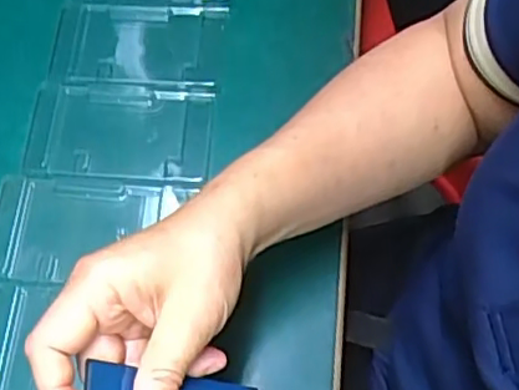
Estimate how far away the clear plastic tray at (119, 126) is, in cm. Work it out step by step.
Edges: (29, 130), (212, 136)
Real size ≈ 12.9 cm
Apparent size = √((212 - 29)² + (136 - 130)²) = 183 px
Focal length ≈ 710 px
Distance from the camera = focal length × real size / apparent size = 710 × 12.9 / 183 = 50.0 cm
